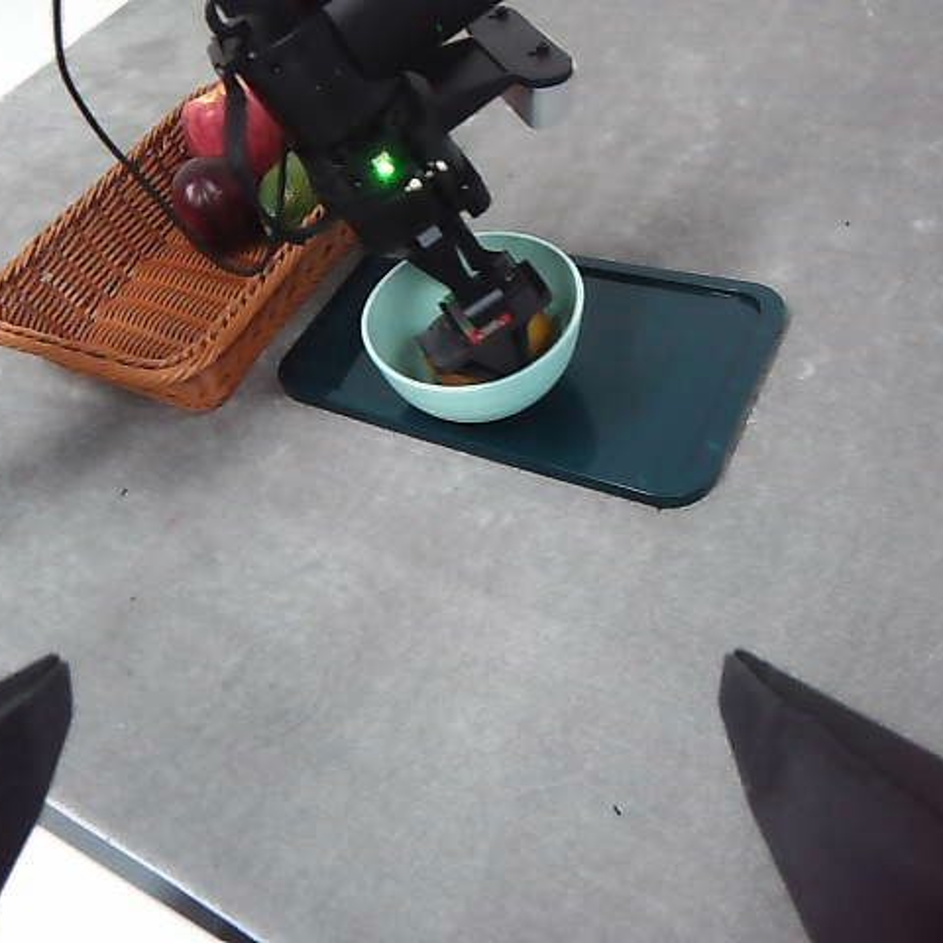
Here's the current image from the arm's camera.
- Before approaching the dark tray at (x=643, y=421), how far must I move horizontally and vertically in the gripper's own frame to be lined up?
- 5.1 in to the right, 2.9 in down
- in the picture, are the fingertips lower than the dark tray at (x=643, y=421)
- yes
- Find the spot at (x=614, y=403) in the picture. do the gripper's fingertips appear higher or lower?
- lower
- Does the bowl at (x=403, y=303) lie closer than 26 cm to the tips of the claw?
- no
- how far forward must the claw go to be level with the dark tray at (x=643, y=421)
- about 13.4 in
